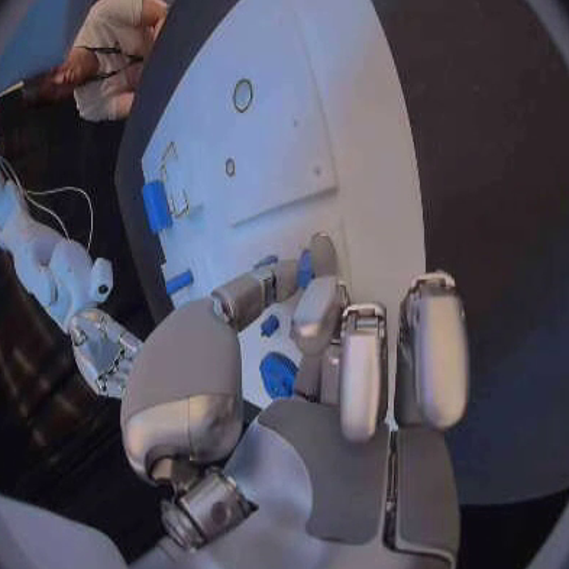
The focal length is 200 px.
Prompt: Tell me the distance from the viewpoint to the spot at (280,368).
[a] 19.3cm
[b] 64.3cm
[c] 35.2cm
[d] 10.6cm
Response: a

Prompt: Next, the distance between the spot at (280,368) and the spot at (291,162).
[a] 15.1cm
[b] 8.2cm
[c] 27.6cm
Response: a

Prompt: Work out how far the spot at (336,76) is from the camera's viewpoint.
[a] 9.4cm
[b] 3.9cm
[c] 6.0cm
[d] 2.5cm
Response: a

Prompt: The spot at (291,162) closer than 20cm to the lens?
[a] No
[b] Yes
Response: b

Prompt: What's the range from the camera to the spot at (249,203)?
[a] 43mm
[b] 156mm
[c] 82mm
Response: b

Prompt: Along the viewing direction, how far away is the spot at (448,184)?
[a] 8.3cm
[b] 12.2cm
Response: a

